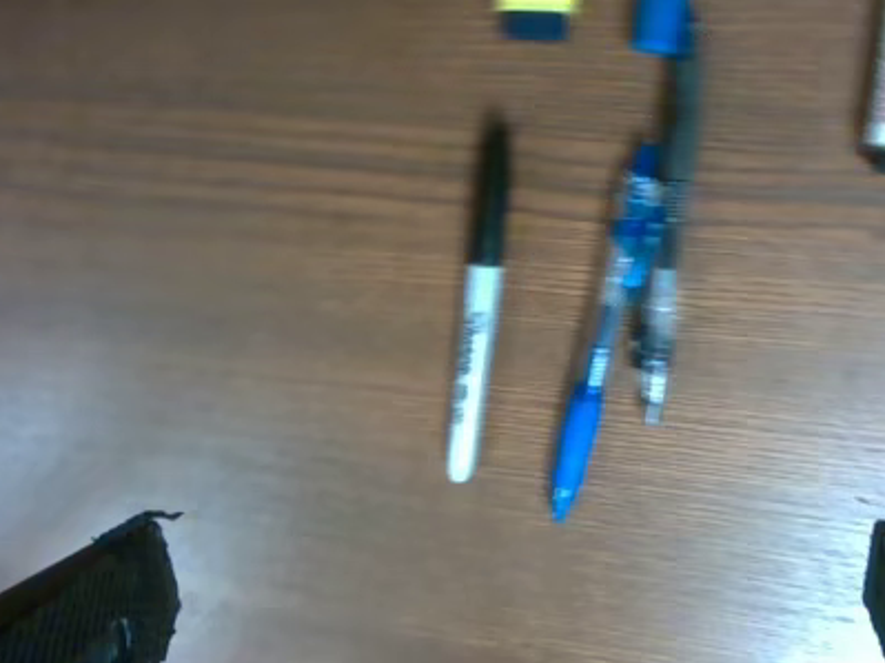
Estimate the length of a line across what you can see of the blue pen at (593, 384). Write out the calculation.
True size ~ 14.1 cm
Edge pixels: (557, 519), (656, 156)
Apparent size = sqrt((656 - 557)**2 + (519 - 156)**2) = 376 px
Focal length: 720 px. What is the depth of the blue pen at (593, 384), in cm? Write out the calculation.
Depth = focal length * true size / apparent size = 720 * 14.1 / 376 = 27.0 cm
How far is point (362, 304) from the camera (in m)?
0.284
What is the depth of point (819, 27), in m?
0.239
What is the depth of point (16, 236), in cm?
30.6
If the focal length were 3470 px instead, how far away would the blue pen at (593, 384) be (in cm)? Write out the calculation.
Depth = focal length * true size / apparent size = 3470 * 14.1 / 376 = 130.1 cm
